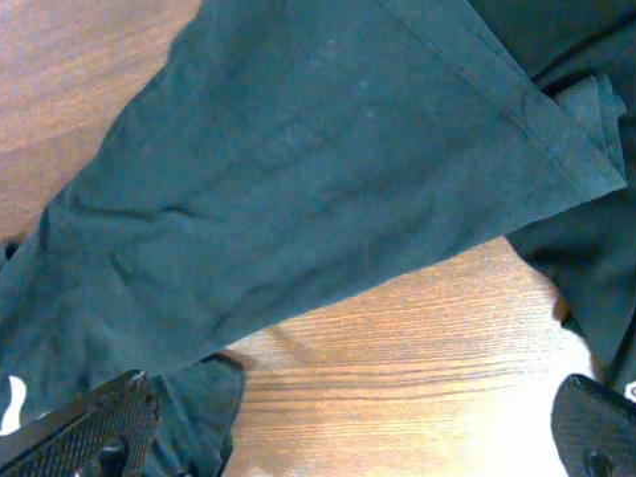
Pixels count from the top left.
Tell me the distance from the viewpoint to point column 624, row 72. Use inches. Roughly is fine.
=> It's 10 in away.
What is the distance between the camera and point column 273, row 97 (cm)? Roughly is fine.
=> It's roughly 34 cm from the lens.
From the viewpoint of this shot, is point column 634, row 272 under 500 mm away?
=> yep
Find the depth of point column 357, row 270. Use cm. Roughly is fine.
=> 33 cm from the camera.
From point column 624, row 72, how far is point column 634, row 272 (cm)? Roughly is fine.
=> approx 12 cm
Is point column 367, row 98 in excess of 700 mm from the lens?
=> nope
